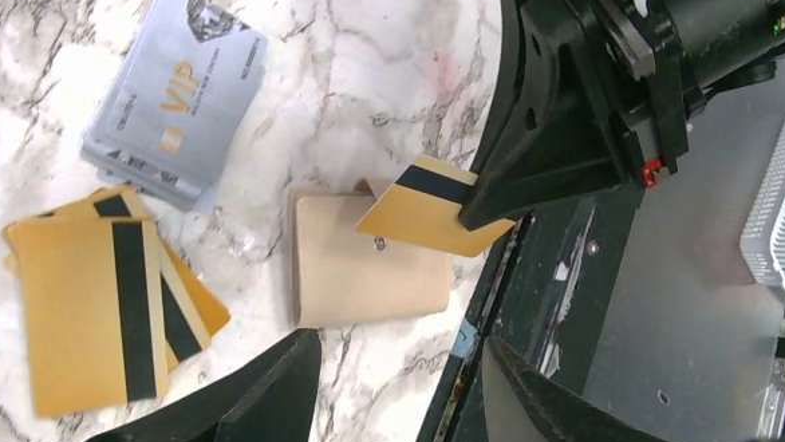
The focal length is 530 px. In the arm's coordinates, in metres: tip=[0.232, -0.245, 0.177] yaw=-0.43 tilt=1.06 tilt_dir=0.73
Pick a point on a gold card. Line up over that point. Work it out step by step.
Gold card: at (417, 212)
Spot straight below the gripper: (231, 332)
Error right in the image ≈ 0.061 m
Error up in the image ≈ 0.058 m
Image right, in the arm's axes = (cos(yaw), sin(yaw)) = (cos(-0.43), sin(-0.43)) = (0.909, -0.417)
Image up, in the arm's axes = (-sin(yaw), cos(yaw)) = (0.417, 0.909)
Move = error right × image right + error up × image up = 0.061 × (0.909, -0.417) + 0.058 × (0.417, 0.909) = (0.080, 0.027) m
Target = tip + move = (0.232, -0.245) + (0.080, 0.027) = (0.312, -0.218) m
Distance to move = √(0.080² + 0.027²) = 0.084 m
Lined up before the move (within 0.02 m)? 0.084 ≥ 0.02, so no
